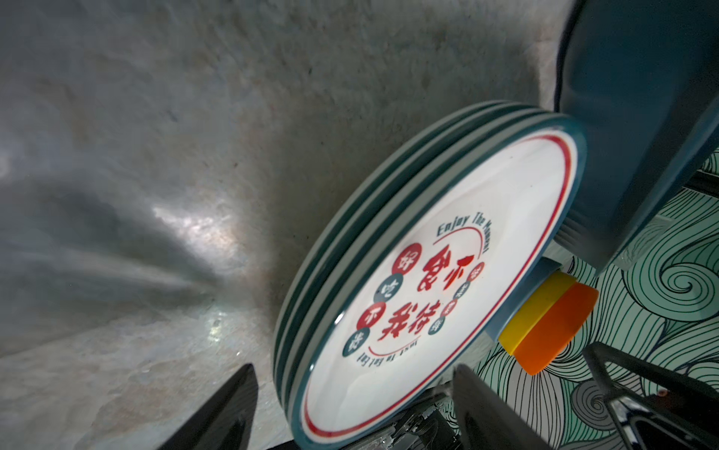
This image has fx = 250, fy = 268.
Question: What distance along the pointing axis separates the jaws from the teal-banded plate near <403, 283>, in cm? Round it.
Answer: 4 cm.

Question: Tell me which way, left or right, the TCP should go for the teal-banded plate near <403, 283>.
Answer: Right.

